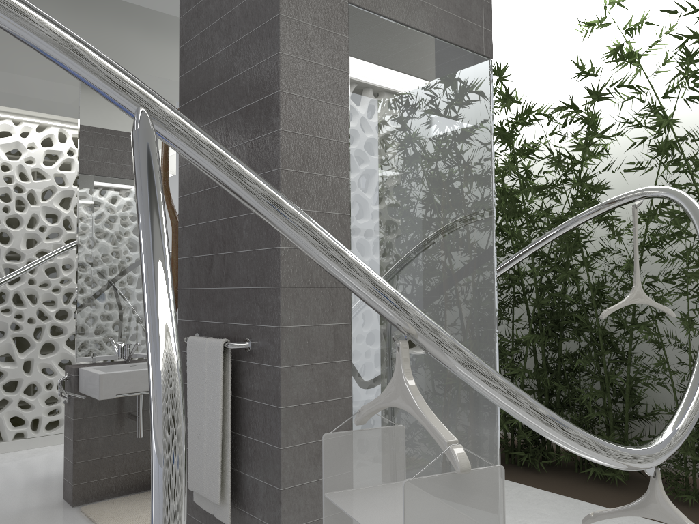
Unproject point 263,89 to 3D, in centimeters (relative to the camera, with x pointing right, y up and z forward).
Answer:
(-30, 61, 213)

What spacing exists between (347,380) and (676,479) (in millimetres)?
3470

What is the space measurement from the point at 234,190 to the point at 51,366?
5623mm

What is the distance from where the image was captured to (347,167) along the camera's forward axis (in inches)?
88.1

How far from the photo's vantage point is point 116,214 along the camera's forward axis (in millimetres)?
4083

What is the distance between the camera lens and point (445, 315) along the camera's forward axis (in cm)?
256

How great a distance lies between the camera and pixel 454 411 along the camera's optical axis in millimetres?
2570

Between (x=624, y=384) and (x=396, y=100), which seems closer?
(x=396, y=100)

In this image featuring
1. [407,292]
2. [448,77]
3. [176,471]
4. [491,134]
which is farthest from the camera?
[491,134]

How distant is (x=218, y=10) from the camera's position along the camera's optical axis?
2410 millimetres

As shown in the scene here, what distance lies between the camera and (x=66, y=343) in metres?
7.03

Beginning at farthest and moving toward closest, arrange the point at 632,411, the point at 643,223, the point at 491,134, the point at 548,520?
the point at 643,223 > the point at 632,411 > the point at 548,520 > the point at 491,134

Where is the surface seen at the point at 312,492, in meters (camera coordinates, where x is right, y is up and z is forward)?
(-0.13, -0.79, 2.07)

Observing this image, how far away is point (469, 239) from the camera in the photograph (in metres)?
2.68

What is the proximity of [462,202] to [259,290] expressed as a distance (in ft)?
3.40

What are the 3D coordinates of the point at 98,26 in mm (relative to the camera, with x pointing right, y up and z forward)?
(-2437, 2284, 5880)

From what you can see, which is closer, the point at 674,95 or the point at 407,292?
the point at 407,292

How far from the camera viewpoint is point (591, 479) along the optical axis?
481cm

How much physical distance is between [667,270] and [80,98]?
466 cm

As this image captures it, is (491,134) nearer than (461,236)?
No

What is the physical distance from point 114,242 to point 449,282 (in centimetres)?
250

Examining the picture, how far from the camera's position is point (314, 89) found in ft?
7.06

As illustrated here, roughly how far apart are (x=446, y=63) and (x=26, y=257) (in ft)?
15.6
